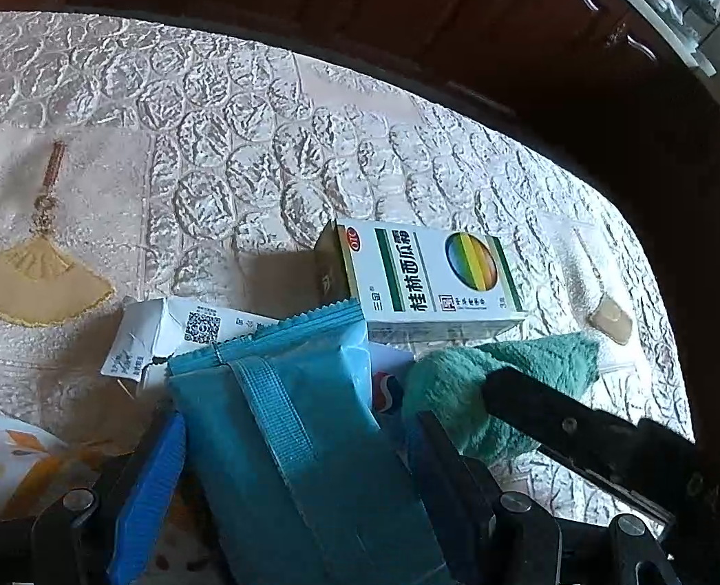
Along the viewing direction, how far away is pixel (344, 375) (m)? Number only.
0.120
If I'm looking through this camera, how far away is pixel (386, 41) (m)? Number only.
1.122
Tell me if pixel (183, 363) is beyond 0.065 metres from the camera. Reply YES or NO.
YES.
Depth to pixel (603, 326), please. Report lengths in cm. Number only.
28.8
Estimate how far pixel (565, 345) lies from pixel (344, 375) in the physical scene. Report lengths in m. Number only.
0.130
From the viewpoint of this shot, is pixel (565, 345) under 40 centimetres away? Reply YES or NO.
YES.
